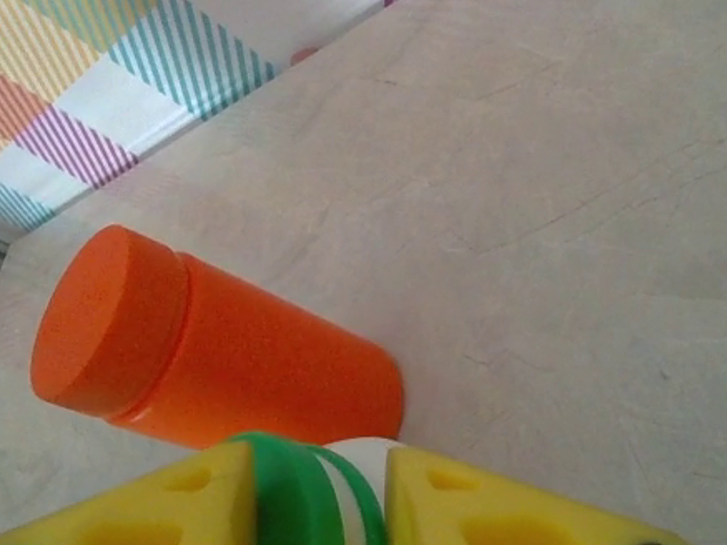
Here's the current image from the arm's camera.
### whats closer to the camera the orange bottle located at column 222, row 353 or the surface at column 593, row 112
The orange bottle located at column 222, row 353.

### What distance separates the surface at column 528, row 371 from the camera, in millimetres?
Approx. 199 mm.

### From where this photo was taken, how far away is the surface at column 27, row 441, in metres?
Approx. 0.441 m.

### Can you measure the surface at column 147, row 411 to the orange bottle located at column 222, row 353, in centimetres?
Approx. 2.4 cm.

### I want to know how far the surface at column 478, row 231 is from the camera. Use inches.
Approx. 9.2 in.

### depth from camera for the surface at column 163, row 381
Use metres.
Approx. 0.165 m.

